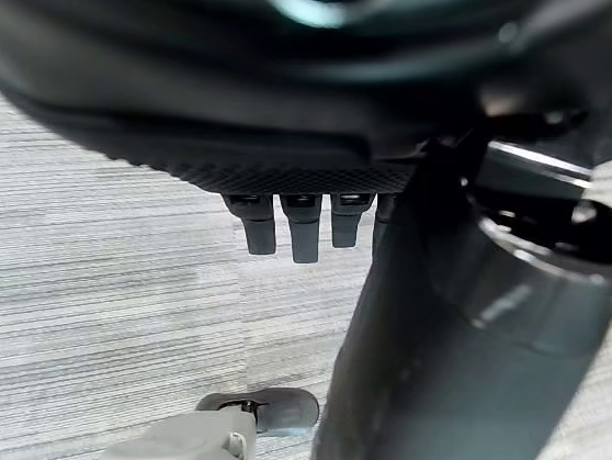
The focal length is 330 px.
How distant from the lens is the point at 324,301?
0.54 meters

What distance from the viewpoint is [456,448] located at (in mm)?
64

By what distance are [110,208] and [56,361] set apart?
22.3 cm

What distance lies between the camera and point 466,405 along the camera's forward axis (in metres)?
0.06

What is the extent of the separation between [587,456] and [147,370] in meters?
0.79

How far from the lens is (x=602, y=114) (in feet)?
0.17

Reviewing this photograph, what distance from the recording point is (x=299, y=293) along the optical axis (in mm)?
536

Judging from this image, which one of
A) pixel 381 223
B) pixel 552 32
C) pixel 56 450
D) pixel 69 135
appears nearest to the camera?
pixel 552 32

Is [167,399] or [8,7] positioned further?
[167,399]

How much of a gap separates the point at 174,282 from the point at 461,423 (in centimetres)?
50.9

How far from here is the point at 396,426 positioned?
0.07 metres

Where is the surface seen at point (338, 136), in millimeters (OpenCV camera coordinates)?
(6, -17, 62)

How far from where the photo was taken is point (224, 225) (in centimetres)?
53.5

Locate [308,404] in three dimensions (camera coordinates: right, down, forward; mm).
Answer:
(5, 270, 514)

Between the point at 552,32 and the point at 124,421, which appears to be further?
the point at 124,421

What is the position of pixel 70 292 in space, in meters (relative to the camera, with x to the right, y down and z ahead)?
(-0.333, 0.089, 0.501)

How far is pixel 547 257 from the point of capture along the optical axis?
47mm

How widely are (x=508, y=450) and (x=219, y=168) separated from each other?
0.270 feet

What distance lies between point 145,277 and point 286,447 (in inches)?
14.07

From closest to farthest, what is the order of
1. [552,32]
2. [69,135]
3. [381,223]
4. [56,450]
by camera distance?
[552,32], [69,135], [381,223], [56,450]

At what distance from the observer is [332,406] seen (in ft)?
0.30

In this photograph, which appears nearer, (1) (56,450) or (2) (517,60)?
(2) (517,60)
